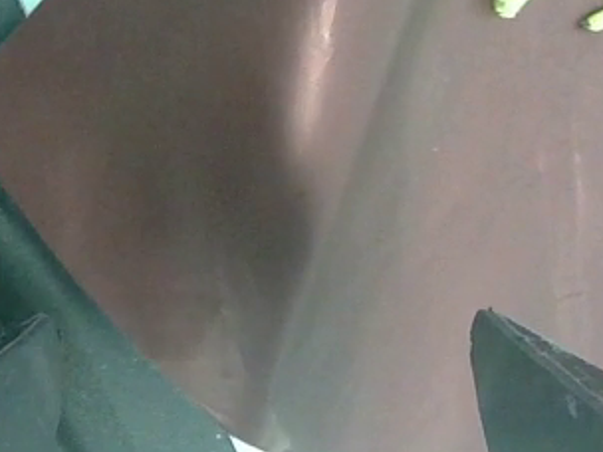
- Does the camera see pixel (482, 92) at a greater distance than pixel (602, 385)?
- Yes
- I'd like the distance from the camera to the paper at (471, 112). Answer in mm. Roughly is fine.
- The distance between the lens and the paper at (471, 112) is 218mm.
- So how far is the paper at (471, 112) from pixel (104, 113)? Answer in mm. Roughly is fine.
- The 3D distance between the paper at (471, 112) and pixel (104, 113) comes to 105mm.
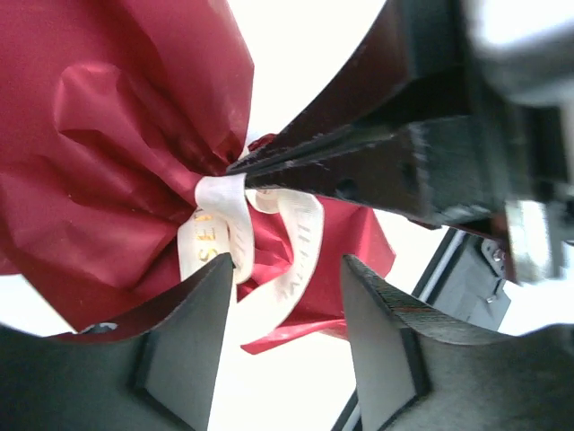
- Does the camera see the paper at (117, 153) at a greater distance than pixel (199, 302)?
- Yes
- I'd like the distance from the camera to pixel (253, 52). Answer in mm. Roughly is fine.
- The distance between the lens and pixel (253, 52) is 255mm.
- So how far is the paper at (117, 153) from pixel (199, 302)? Answer in mm. Roughly is fine.
- The 3D distance between the paper at (117, 153) and pixel (199, 302) comes to 111mm.
